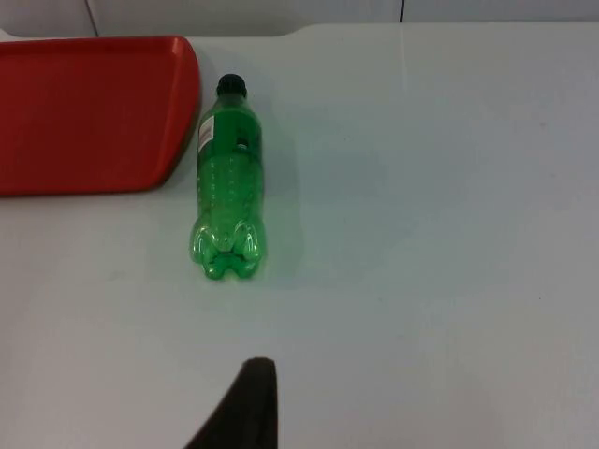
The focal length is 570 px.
Tell me the distance between the camera and the red tray.
around 0.624 m

The bottle — how wide is it in reality?
around 0.057 m

distance camera the bottle
around 0.450 m

Tell me how far it is between the red tray at (98, 111) and the bottle at (227, 234).
around 0.273 m

